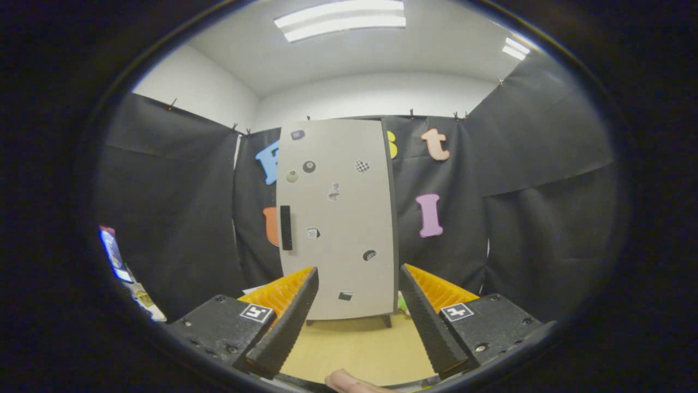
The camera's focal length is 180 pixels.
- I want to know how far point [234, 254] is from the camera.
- 99.1 centimeters
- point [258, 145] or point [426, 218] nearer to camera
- point [426, 218]
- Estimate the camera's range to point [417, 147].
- 110.5 centimeters
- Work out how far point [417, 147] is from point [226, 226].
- 148.1 centimeters
